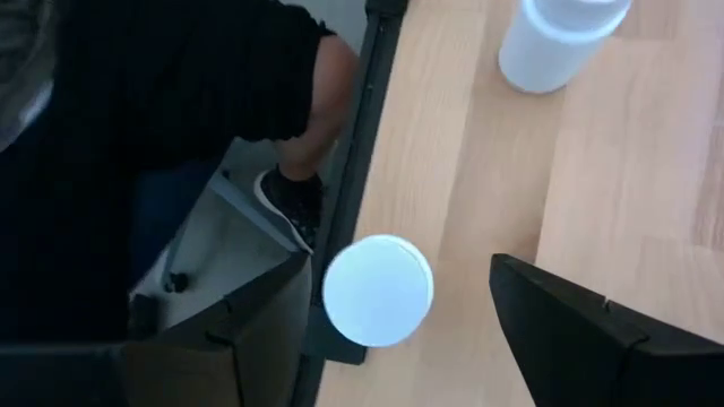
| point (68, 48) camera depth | 17 inches. |
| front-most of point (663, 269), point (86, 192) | Point (663, 269). |
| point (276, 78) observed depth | 17 inches. |
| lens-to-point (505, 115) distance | 7 inches. |
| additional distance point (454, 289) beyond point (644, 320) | 5 inches. |
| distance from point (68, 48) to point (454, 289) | 20 inches. |
